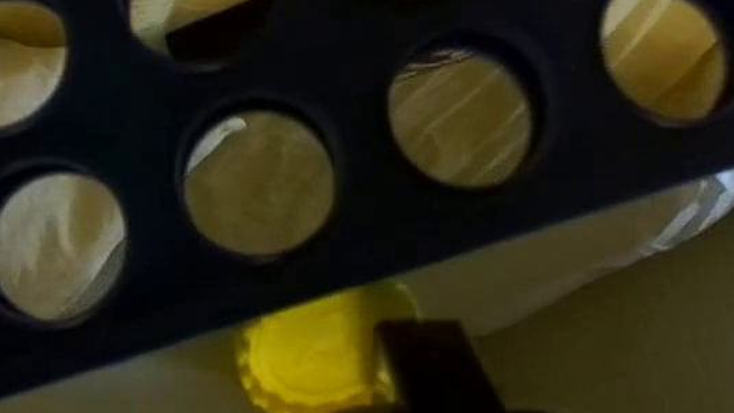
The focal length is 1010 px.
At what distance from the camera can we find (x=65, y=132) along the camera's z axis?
159 millimetres

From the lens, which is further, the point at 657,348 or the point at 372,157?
the point at 657,348

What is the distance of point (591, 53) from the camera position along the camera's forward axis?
0.17 metres

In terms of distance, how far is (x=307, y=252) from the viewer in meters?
0.16

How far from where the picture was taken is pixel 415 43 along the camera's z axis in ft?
0.55

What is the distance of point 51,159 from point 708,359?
1.75 meters

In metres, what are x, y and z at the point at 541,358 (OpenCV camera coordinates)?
(0.324, 0.288, 1.941)

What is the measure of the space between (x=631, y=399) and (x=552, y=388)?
14.8cm

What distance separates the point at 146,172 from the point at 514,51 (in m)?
0.06

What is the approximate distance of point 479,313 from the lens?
5.081ft

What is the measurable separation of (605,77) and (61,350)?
0.321ft

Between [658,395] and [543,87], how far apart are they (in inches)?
68.72

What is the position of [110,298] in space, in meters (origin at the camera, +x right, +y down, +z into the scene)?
(-0.041, 0.015, 0.158)

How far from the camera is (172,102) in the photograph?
0.530 feet

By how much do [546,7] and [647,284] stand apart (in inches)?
68.73

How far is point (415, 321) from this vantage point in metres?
0.17

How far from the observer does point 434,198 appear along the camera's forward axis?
16.5 cm

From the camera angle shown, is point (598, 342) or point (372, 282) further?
point (598, 342)

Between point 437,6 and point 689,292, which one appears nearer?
point 437,6

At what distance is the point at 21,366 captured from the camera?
15.6 cm

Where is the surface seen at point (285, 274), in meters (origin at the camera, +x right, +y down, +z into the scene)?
(-0.013, 0.011, 0.162)
